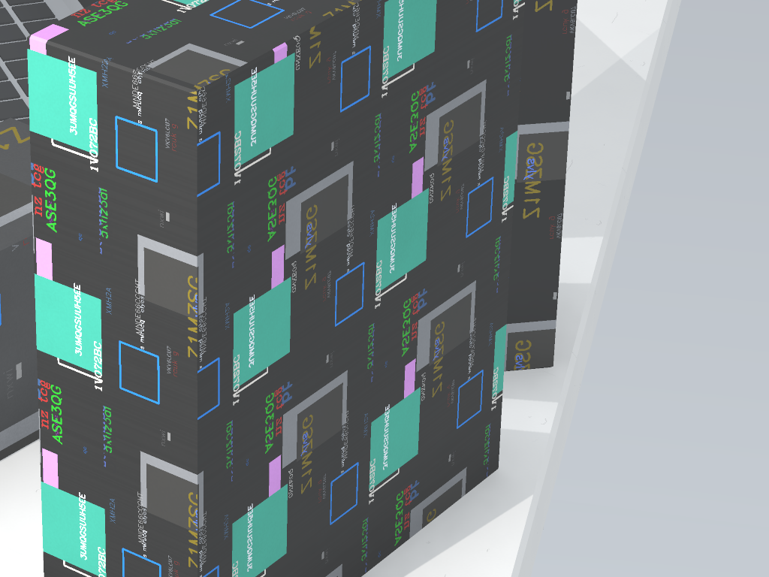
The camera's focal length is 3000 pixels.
Point (x=682, y=432) appears at a camera distance of 278.9 centimetres.
Comparing point (x=23, y=299) and point (x=695, y=457), the more distant object is point (x=695, y=457).
Measured from the camera, point (x=130, y=310) is 88.4 centimetres away.
Point (x=756, y=347) has a depth from the camera of 293.1 centimetres.
The estimated depth of point (x=400, y=267) from the camera is 95.9 centimetres.
